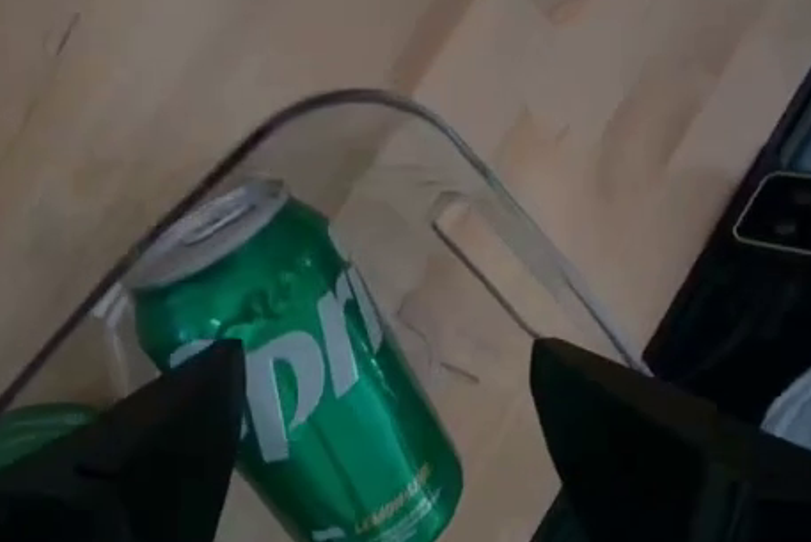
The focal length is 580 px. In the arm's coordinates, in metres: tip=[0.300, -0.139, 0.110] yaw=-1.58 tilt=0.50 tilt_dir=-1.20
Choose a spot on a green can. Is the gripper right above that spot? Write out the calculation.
Green can: at (290, 377)
Spot straight below the gripper: (302, 320)
Offset right in the image ≈ -0.004 m
Offset up in the image ≈ -0.014 m
Image right, in the arm's axes = (cos(yaw), sin(yaw)) = (cos(-1.58), sin(-1.58)) = (-0.009, -1.000)
Image up, in the arm's axes = (-sin(yaw), cos(yaw)) = (1.000, -0.009)
Move = offset right × image right + offset up × image up = -0.004 × (-0.009, -1.000) + (-0.014) × (1.000, -0.009) = (-0.014, 0.004) m
Goal = tip + move = (0.300, -0.139) + (-0.014, 0.004) = (0.286, -0.135) m
Length of the move = √((-0.014)² + 0.004²) = 0.015 m
Lined up (within 0.02 m)? 0.015 < 0.02, so yes
